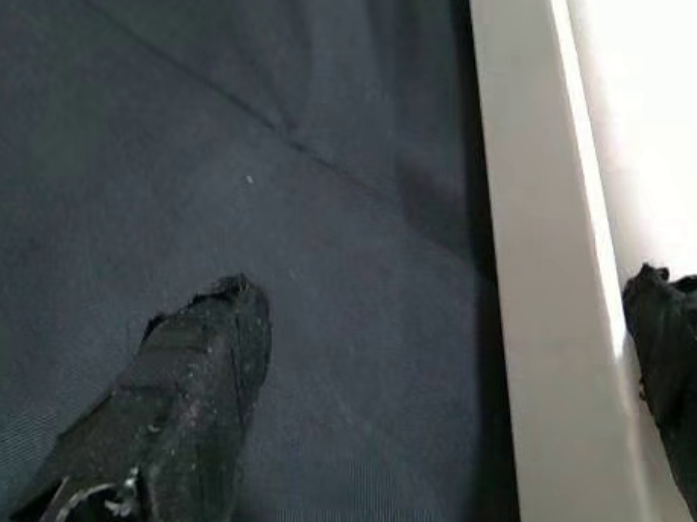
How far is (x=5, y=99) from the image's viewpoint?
0.116m

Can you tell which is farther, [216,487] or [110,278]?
[110,278]

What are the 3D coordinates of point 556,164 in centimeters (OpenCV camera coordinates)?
(4.0, -1.8, 11.4)

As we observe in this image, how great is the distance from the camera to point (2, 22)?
0.120 metres

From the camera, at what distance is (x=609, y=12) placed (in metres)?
0.140

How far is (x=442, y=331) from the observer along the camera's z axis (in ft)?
0.414

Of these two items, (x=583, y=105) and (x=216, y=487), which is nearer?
(x=216, y=487)

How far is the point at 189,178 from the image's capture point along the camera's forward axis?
4.75 inches

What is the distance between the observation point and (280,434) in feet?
0.357

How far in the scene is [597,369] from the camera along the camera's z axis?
0.311 feet

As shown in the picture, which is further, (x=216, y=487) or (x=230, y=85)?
(x=230, y=85)

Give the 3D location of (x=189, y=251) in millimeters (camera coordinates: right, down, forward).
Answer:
(-28, -2, 114)

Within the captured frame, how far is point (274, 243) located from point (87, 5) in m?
0.062

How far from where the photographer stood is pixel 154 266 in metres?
0.111

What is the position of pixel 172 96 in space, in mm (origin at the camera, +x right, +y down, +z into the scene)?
(-35, -33, 126)

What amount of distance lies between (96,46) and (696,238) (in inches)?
4.91

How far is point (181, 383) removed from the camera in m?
0.072

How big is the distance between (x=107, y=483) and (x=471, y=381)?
0.078 meters

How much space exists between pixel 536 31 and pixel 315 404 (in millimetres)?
88

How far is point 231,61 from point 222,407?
0.080 m
